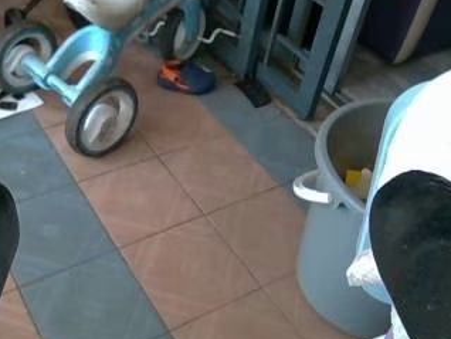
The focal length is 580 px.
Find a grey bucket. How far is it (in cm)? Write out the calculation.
Pixel: (351, 132)
Opposite edges: (341, 108), (341, 329)
Size in pixels = 329 − 108 = 221 px
Real size ≈ 36.2 cm
Distance from the camera = focal length × real size ÷ size in pixels = 580 × 36.2 ÷ 221 = 95.0 cm
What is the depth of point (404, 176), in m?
0.100
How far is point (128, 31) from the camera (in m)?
1.214
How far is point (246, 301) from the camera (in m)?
0.979
